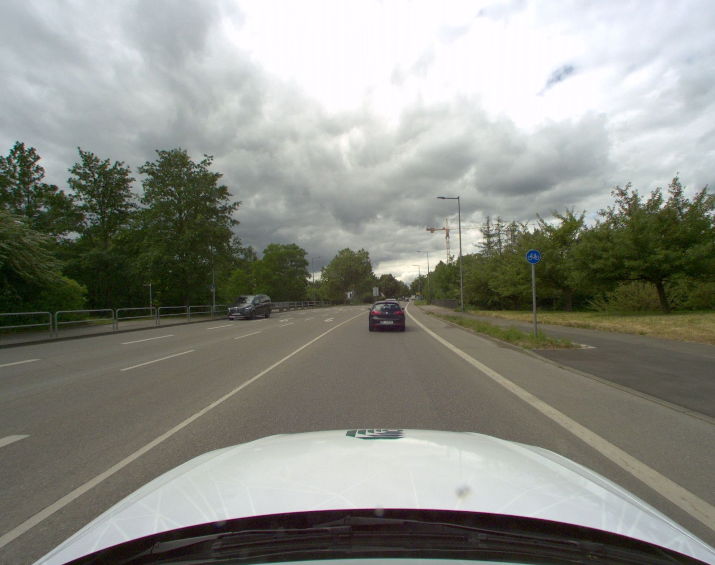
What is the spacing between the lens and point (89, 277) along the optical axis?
3354 centimetres

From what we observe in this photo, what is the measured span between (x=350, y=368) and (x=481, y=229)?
57550 mm

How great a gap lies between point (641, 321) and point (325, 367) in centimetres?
1243

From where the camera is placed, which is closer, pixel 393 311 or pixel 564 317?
pixel 393 311

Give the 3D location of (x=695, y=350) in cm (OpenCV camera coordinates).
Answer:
(777, 155, 770)

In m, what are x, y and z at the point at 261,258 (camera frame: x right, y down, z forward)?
(-15.59, -3.74, 58.29)

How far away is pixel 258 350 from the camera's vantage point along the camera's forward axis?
10354 mm

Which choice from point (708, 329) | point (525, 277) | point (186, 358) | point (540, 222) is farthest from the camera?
point (540, 222)

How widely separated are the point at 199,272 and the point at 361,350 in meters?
26.6

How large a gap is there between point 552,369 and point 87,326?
21.9m

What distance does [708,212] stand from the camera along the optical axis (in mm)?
14879

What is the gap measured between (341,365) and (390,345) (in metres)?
3.34

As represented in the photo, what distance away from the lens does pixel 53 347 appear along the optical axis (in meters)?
11.7

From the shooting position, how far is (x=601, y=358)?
766 cm

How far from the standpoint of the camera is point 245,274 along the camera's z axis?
62709mm

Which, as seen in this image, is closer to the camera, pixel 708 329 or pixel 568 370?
pixel 568 370

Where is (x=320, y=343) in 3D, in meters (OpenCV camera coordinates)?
(-1.21, 2.02, 11.68)

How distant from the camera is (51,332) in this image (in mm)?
15624

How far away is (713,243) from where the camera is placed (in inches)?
529

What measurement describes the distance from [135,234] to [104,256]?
12.2 ft

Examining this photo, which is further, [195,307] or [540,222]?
[195,307]

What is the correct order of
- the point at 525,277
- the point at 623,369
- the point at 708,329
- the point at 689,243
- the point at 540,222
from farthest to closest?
the point at 540,222, the point at 525,277, the point at 689,243, the point at 708,329, the point at 623,369

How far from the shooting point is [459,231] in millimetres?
30686
